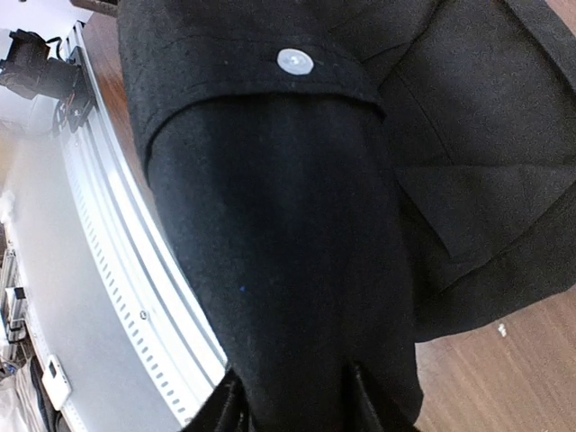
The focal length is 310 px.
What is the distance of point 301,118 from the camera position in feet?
0.294

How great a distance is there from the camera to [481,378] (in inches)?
6.13

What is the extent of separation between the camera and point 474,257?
0.160 meters

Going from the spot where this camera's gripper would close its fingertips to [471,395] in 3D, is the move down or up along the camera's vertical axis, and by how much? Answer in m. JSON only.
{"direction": "down", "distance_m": 0.069}

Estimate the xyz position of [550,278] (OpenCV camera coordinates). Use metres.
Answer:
(0.154, 0.038, 0.134)

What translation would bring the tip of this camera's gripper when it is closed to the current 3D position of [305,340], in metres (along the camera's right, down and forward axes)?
(0.002, -0.023, -0.019)

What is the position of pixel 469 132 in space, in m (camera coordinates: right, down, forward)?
(0.110, -0.051, 0.164)

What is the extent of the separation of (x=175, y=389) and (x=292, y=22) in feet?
1.075

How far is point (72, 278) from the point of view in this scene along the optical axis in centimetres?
36.3

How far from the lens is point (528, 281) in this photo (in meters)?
0.142

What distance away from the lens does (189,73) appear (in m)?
0.077

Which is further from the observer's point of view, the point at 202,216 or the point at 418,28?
the point at 418,28

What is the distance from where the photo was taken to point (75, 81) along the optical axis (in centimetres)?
37.1

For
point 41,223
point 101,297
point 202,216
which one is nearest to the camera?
point 202,216

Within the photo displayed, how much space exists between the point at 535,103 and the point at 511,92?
0.73 inches

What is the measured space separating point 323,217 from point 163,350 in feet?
0.891

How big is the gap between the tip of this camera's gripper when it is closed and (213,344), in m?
0.182

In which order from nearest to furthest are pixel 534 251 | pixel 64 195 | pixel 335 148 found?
pixel 335 148 < pixel 534 251 < pixel 64 195

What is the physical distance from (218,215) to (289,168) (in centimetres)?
2.4

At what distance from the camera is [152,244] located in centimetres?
28.2

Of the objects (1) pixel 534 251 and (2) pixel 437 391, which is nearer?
(1) pixel 534 251

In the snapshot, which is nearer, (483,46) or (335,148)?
(335,148)

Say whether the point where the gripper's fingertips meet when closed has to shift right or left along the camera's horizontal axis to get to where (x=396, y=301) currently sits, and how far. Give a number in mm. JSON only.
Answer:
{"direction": "right", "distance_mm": 35}

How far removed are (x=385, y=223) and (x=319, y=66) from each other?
2.39 inches

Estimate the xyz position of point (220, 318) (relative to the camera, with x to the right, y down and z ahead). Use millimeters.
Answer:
(-17, 25, 70)

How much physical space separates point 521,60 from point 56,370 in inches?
29.68

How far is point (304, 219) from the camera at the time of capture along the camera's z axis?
3.21 inches
